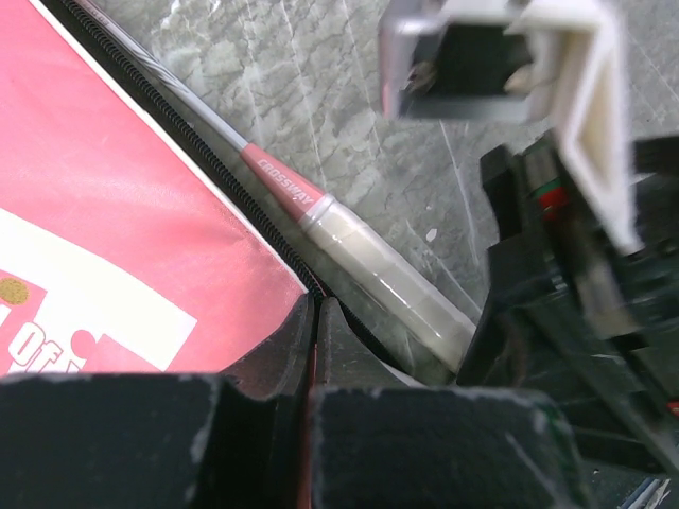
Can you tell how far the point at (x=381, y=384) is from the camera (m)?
0.075 m
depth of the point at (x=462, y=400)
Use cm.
3.4 cm
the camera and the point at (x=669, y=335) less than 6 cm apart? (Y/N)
N
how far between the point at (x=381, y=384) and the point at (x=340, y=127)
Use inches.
7.1 in
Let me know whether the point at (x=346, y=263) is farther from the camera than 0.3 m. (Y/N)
N
